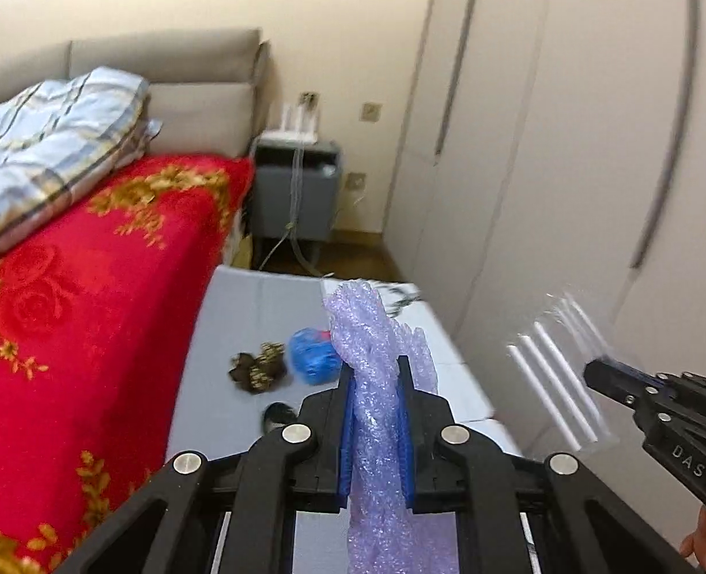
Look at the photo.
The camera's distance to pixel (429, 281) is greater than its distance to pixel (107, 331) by 88.4 cm.
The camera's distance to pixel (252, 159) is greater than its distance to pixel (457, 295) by 19.6 cm.
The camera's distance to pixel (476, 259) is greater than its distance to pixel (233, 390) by 47.2 cm.
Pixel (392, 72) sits 142.5 cm from the camera.
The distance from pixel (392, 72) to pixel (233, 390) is 152.6 cm.
